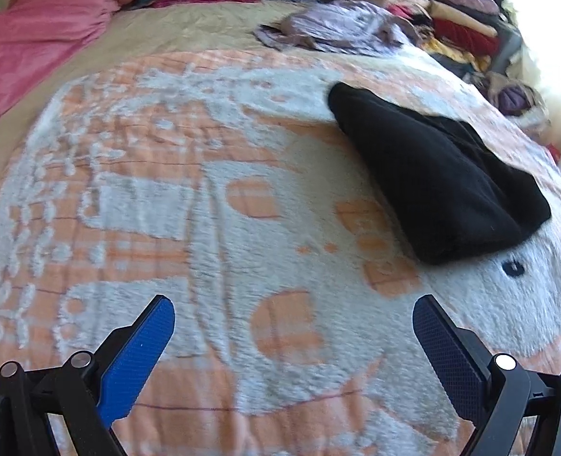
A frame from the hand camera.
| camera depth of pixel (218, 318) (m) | 0.186 |
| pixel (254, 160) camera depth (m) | 0.301 |
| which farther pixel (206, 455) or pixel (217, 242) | pixel (217, 242) |
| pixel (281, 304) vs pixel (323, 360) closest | pixel (323, 360) |
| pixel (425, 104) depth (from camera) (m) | 0.483 |
